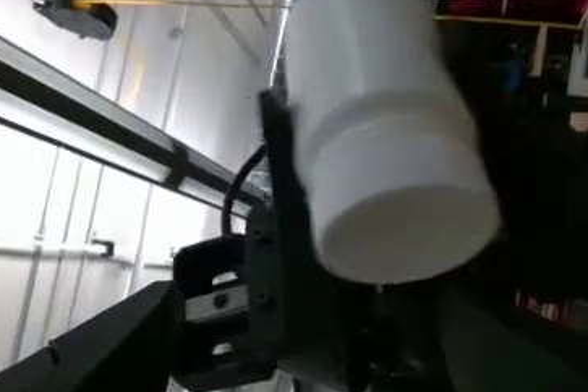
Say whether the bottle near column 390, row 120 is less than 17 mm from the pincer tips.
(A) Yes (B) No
(B)
